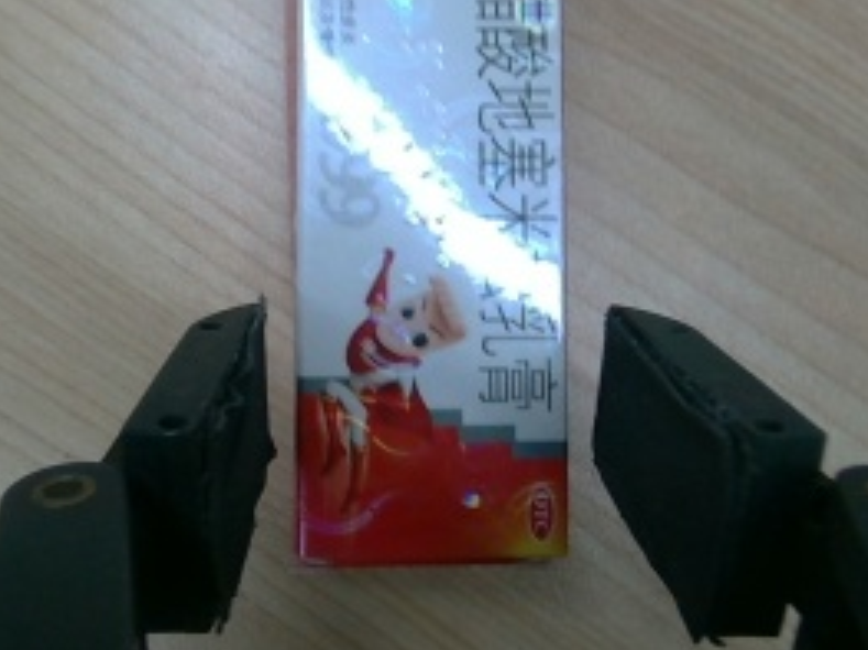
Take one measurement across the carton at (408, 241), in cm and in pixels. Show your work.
Actual span ≈ 3.4 cm
Endpoints: (295, 243), (562, 239)
Span in the image = sqrt((562 - 295)^2 + (243 - 239)^2) = 267 px
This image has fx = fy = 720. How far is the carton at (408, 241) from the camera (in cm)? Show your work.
Depth = focal length * actual span / span in the image = 720 * 3.4 / 267 = 9.2 cm
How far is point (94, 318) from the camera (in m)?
0.129
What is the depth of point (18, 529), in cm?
6.1
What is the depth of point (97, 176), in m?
0.129
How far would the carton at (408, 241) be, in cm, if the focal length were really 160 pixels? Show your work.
Depth = focal length * actual span / span in the image = 160 * 3.4 / 267 = 2.0 cm
